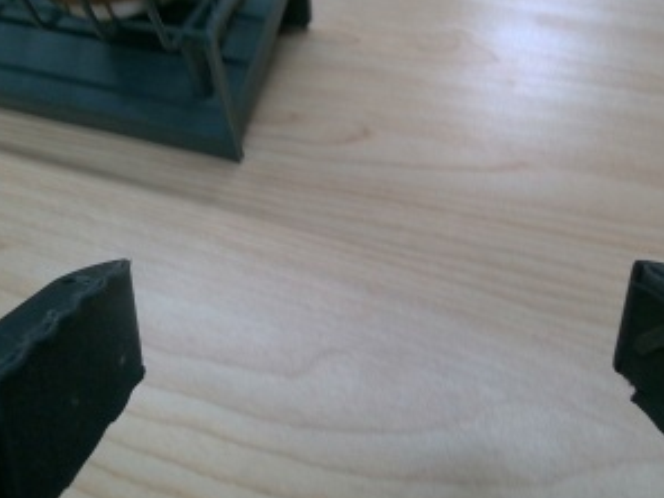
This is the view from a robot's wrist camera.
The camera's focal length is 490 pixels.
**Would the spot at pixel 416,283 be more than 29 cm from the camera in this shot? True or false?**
false

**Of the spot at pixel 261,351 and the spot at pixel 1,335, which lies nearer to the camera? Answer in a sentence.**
The spot at pixel 1,335 is the nearer one.

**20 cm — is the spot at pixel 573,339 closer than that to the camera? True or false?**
true

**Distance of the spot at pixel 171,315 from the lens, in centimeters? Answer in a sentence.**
It's 17.1 cm away.

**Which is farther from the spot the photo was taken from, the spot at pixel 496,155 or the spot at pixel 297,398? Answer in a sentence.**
The spot at pixel 496,155 is more distant.

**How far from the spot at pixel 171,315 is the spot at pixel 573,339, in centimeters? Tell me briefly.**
Around 13.6 cm, point to point.

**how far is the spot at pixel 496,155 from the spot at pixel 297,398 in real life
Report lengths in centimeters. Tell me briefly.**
Straight line: 12.5 cm.

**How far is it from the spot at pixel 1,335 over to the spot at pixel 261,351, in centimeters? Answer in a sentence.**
My estimate is 10.5 cm.

